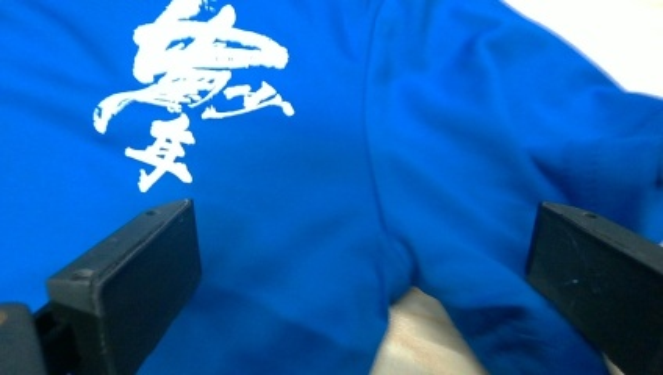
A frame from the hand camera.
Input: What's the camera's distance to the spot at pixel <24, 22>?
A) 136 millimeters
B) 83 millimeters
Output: A
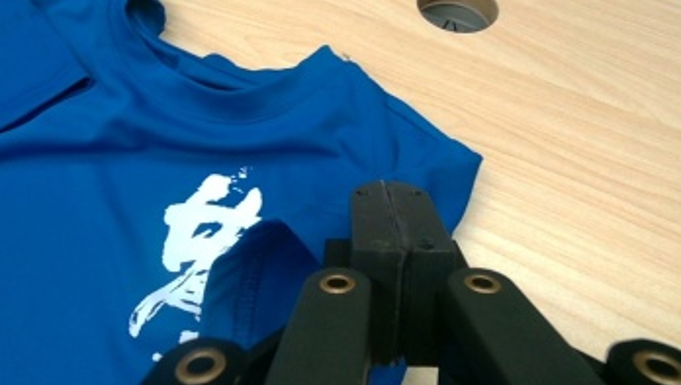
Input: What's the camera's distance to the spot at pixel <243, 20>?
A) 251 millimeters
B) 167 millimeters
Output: A
